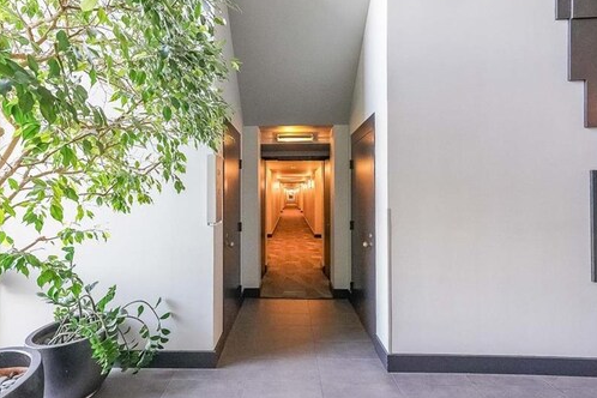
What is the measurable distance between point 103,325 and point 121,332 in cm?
42

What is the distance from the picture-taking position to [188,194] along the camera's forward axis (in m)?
2.79

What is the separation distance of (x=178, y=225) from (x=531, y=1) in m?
3.38

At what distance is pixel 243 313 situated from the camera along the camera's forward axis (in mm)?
4215

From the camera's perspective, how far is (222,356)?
9.86 ft

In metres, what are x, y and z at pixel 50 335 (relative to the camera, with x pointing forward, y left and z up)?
(2.35, 1.79, -0.98)

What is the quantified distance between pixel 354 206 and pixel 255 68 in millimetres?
2068

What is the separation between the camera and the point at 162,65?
1.28 metres

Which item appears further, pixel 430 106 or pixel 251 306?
pixel 251 306

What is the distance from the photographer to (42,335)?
230 centimetres

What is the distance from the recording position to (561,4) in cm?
302

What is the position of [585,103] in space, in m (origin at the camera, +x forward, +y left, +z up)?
(3.01, -2.24, 0.75)

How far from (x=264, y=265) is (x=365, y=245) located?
259 cm

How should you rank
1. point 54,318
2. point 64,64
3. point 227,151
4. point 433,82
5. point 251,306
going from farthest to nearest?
point 251,306
point 227,151
point 433,82
point 54,318
point 64,64

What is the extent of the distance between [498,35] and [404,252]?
1.91 m

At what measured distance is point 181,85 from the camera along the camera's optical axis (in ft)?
4.71

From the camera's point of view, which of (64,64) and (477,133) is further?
(477,133)

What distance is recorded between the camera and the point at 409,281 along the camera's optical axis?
115 inches

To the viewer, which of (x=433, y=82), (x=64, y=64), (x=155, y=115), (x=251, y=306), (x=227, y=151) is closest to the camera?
(x=64, y=64)

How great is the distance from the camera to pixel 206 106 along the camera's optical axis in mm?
1682

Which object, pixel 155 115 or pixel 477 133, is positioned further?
pixel 477 133

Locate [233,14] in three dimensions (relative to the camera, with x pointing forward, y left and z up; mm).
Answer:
(3547, 680, 1880)

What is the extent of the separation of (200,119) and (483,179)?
7.73 feet
